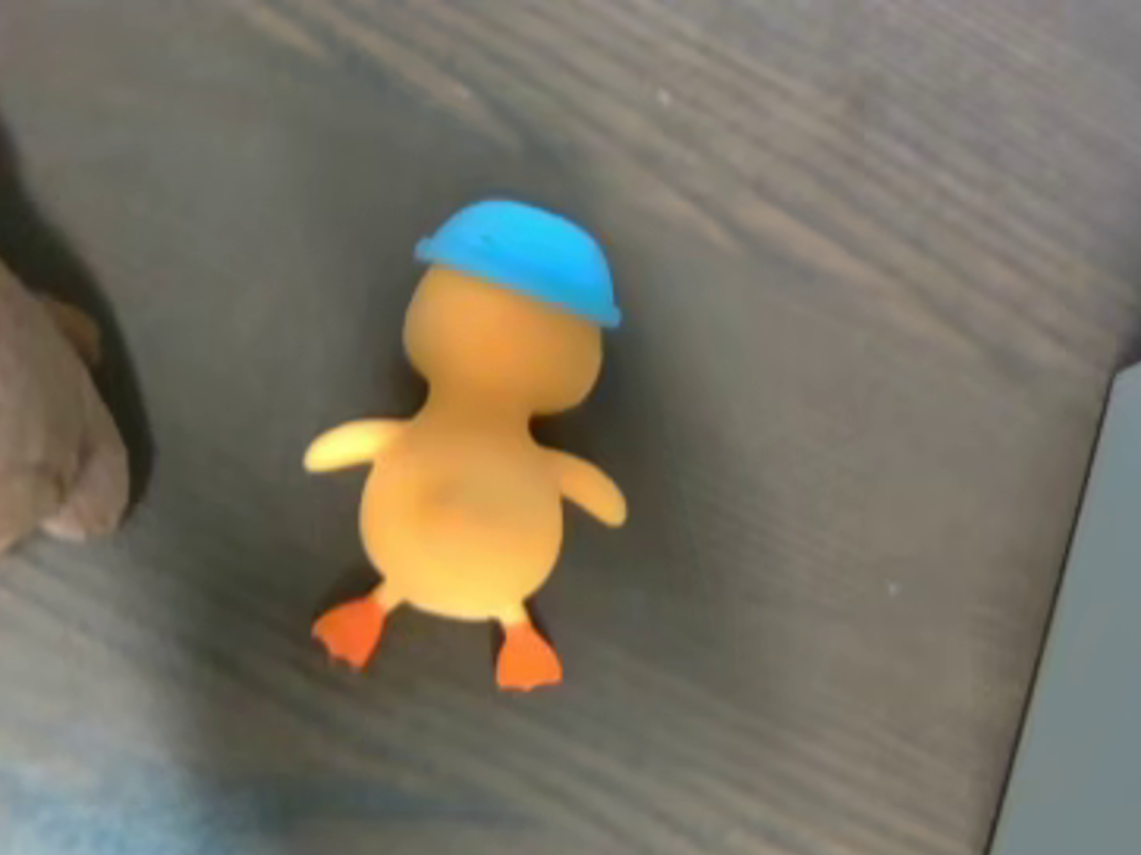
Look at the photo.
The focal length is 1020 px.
Check the length of the blue cap @ column 501, row 240. Report lengths in centimetres. Roughly is fine. Leave out the unit.
4
